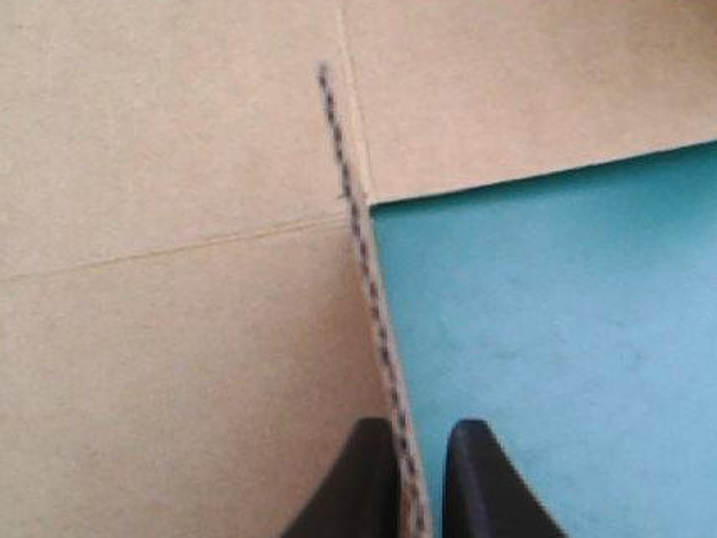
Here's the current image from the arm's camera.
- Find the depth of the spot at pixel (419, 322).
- roughly 17.1 centimeters
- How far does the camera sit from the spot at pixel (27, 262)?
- roughly 17.8 centimeters
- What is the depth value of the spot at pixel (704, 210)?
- roughly 17.3 centimeters
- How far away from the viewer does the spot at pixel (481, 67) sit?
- roughly 18.2 centimeters
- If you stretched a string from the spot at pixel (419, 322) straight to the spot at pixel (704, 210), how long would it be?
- roughly 6.6 centimeters
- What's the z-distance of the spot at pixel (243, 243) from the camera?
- roughly 17.6 centimeters
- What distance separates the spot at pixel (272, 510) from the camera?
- roughly 16.1 centimeters
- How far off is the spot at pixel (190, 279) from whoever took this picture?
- roughly 17.5 centimeters
